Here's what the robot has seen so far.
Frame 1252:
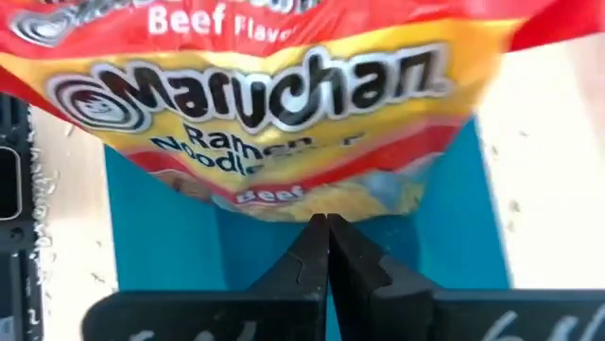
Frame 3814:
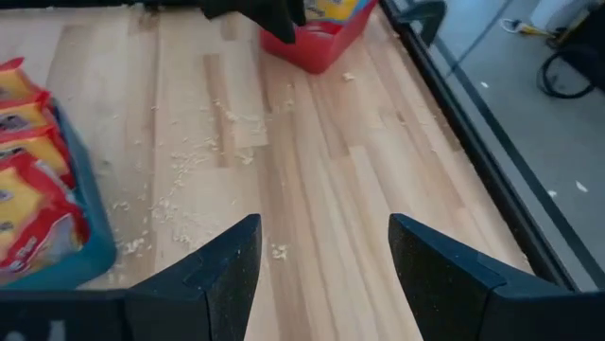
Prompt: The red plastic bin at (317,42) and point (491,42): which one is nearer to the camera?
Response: red plastic bin at (317,42)

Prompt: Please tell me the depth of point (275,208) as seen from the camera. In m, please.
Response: 0.336

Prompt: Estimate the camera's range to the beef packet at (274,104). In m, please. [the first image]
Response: 0.067

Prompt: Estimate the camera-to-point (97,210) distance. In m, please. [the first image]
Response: 0.180

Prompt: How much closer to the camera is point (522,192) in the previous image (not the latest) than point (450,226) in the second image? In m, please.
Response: 0.196

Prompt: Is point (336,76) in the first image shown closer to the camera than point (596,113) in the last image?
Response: yep

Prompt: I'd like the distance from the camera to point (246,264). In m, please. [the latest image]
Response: 0.083

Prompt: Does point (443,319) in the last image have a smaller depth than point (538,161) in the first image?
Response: yep

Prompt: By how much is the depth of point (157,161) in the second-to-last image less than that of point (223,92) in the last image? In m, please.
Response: 0.323

